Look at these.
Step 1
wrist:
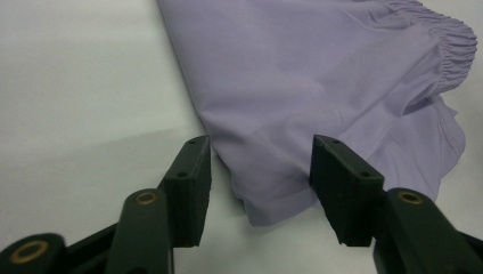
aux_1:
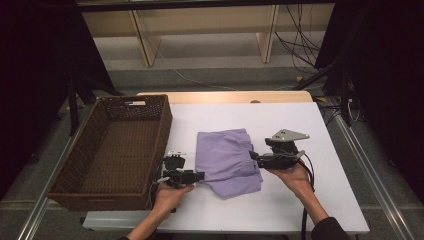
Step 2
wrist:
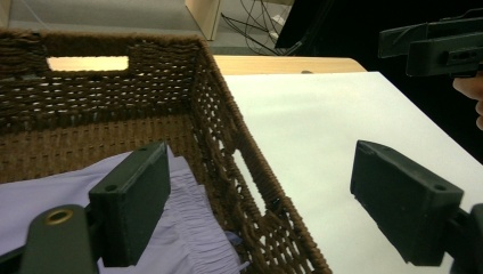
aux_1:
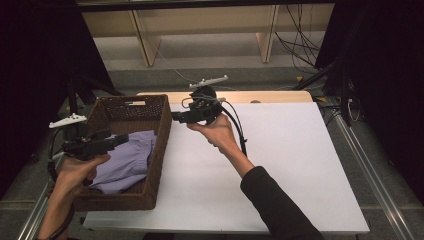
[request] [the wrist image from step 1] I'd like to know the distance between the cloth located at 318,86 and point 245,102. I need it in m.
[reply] 0.049 meters
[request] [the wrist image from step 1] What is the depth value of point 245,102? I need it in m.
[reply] 0.106 meters
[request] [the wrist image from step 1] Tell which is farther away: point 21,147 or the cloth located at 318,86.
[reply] the cloth located at 318,86
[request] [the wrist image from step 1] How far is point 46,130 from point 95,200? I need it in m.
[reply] 0.035 meters
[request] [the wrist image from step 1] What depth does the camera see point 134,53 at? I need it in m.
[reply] 0.124 meters
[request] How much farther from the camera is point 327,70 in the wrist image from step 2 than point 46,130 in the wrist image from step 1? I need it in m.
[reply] 0.576 meters
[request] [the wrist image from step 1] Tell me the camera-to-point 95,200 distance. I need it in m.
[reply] 0.099 meters
